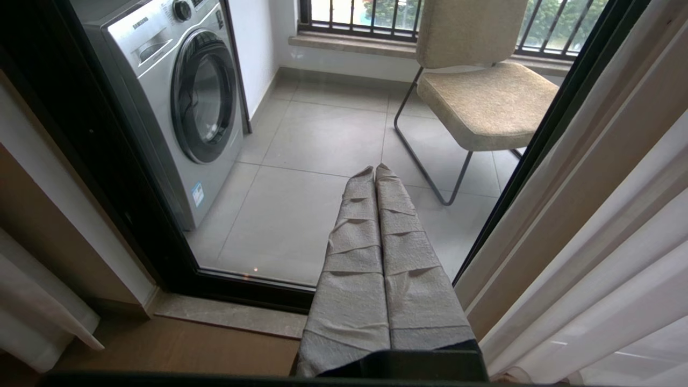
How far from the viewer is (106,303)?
3.363 feet

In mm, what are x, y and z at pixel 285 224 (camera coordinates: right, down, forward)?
(-214, 102, 1259)

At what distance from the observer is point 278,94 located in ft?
5.593

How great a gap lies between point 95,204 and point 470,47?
1.336 m

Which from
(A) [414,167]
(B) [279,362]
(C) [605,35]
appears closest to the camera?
(C) [605,35]

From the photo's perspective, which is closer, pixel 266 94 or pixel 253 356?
pixel 253 356

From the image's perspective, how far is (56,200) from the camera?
70.3cm

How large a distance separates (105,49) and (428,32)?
1022 mm

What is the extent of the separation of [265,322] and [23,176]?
67.8 cm

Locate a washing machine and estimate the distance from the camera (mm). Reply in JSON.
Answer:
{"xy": [177, 97], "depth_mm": 925}

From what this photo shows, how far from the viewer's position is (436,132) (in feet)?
5.153

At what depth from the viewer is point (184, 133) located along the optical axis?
98.0 centimetres

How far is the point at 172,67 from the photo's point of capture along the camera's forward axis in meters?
0.892

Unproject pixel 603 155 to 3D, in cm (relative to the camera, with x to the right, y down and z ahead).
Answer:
(22.6, -3.7, 30.0)

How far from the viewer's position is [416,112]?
162.2cm

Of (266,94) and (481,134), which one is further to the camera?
(266,94)

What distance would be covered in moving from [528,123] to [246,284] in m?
1.053

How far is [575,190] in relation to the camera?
33.1 cm
